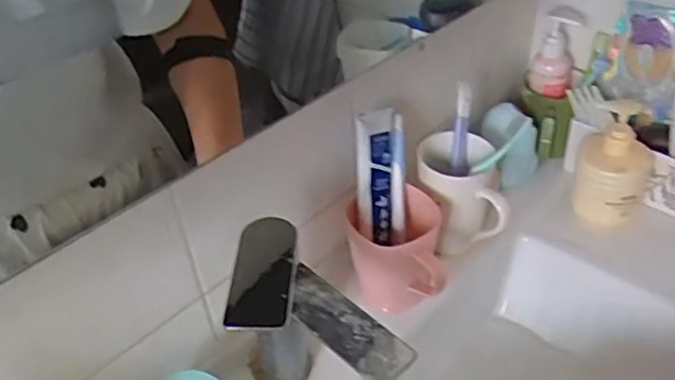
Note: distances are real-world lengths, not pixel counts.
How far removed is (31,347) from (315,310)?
21.6cm

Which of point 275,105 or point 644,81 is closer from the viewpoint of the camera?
point 644,81

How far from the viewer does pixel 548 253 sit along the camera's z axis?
695 millimetres

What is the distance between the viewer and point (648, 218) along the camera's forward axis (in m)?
0.754

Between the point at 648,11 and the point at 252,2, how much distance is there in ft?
2.052

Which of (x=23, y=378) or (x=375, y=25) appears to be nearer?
(x=23, y=378)

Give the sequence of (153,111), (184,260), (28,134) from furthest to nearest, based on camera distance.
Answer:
1. (153,111)
2. (28,134)
3. (184,260)

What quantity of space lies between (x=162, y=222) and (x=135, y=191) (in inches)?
13.68

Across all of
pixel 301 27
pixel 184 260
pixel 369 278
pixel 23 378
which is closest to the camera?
pixel 23 378

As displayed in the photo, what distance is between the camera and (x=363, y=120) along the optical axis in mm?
587

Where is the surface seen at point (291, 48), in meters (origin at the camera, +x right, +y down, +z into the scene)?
(-0.079, -0.241, 1.073)

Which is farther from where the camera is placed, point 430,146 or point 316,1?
point 316,1

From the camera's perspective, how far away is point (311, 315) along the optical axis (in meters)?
0.469

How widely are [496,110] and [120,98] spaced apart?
1.473 feet

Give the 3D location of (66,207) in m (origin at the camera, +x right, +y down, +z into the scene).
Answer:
(-0.326, 0.021, 0.762)

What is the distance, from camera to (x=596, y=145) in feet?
2.212

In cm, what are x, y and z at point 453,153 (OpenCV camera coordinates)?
(12.6, -4.0, 68.3)

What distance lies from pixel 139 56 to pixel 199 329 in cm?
44.4

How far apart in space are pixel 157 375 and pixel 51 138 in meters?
0.312

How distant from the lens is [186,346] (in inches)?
22.32

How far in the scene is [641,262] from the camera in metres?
0.682

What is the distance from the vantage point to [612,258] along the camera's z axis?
0.692 meters

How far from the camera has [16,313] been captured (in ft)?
1.522
